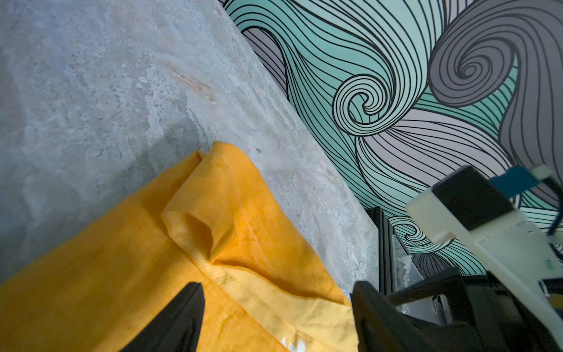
For this image, determine the depth of point (289, 61). Use cm. Leave out the unit. Answer: 37.1
Tell me the distance from the viewpoint to point (476, 140). Use cm. Leave out the unit. Answer: 34.2
In this photo, does point (247, 218) lie less than 9 cm from the point the shot was taken from? True or false? Answer: False.
Which has the lower depth value, point (299, 290) or point (456, 201)? Answer: point (456, 201)
Need the closer of point (459, 147) and point (128, 245) to the camera. Answer: point (128, 245)
